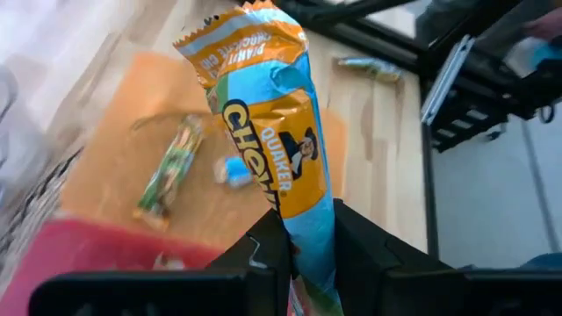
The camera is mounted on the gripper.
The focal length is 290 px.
Camera distance of the surface at (175, 82)? Tell me briefly.
I'd estimate 13.8 in.
Estimate depth: the surface at (474, 212). Tell me briefly.
Around 63.4 in.
Find the distance between the surface at (362, 112) and the camera. Tell me briefly.
I'd estimate 18.4 in.
which one is more distant the surface at (213, 72) or the surface at (46, 79)
Tell me briefly.
It would be the surface at (46, 79).
Could you figure out which of the surface at (184, 110) and the surface at (391, 197) is farther away? Tell me briefly.
The surface at (391, 197), it's more distant.
